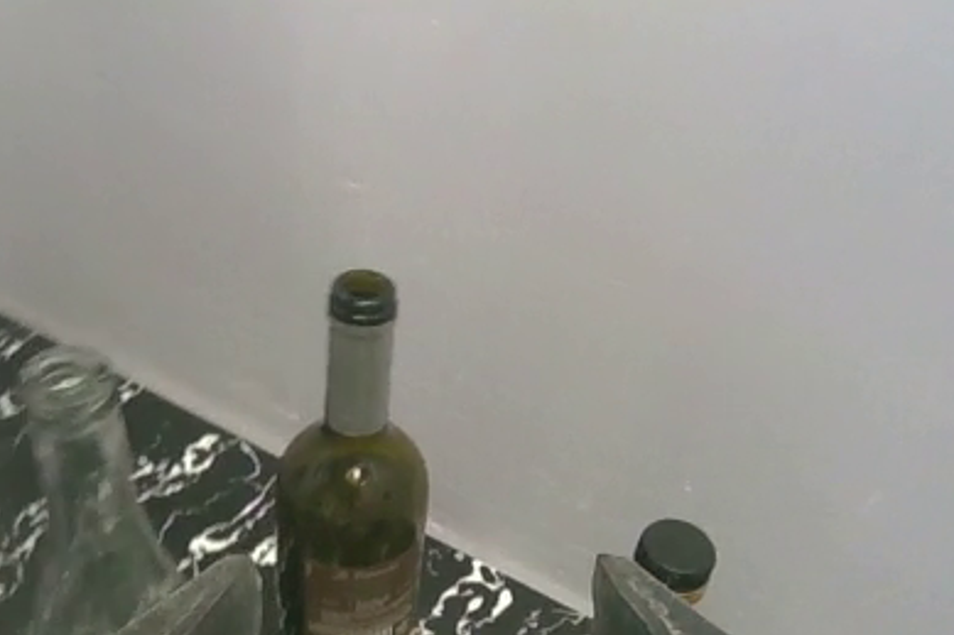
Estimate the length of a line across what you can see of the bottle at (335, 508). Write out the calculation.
Real size ~ 6.9 cm
Endpoints: (277, 504), (424, 516)
Size in pixels = sqrt((424 - 277)**2 + (516 - 504)**2) = 147 px
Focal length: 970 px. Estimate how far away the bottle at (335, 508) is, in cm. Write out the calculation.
Depth = focal length * real size / size in pixels = 970 * 6.9 / 147 = 45.5 cm
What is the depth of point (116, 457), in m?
0.34
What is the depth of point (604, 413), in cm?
56.7
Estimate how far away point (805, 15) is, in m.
0.40
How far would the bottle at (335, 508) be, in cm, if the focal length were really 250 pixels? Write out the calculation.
Depth = focal length * real size / size in pixels = 250 * 6.9 / 147 = 11.7 cm
